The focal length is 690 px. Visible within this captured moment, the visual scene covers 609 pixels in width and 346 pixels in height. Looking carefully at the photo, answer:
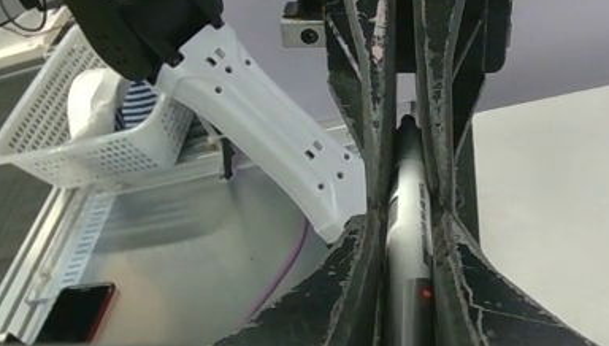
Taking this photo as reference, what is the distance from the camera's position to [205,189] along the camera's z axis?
36.46 inches

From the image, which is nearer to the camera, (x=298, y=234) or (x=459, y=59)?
(x=459, y=59)

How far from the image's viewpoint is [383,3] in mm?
175

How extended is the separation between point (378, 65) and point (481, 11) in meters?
0.053

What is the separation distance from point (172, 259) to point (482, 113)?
1.355 feet

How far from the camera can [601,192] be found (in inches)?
26.13

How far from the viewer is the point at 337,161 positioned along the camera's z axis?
56.0cm

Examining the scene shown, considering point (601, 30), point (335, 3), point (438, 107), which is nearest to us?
point (438, 107)

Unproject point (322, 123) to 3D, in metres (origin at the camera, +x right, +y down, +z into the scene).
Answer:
(0.028, -0.068, 0.933)

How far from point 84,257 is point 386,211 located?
82.4 centimetres

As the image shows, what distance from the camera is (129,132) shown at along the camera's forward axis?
0.894 meters

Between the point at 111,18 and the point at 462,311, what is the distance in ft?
1.531

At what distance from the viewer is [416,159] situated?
0.168 metres

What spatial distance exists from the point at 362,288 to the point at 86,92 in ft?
3.213

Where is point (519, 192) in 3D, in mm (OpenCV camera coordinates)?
(230, 22, 708)

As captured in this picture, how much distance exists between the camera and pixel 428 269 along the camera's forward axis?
12.6 cm

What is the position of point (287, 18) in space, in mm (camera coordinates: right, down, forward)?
(-5, -53, 237)

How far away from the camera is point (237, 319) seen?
74.2 cm

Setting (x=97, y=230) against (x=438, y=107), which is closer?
(x=438, y=107)

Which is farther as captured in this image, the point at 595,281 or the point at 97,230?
the point at 97,230

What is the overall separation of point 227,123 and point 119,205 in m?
0.468

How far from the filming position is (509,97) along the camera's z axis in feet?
2.848

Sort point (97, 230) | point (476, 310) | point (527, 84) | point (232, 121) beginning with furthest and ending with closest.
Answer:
point (97, 230) → point (527, 84) → point (232, 121) → point (476, 310)
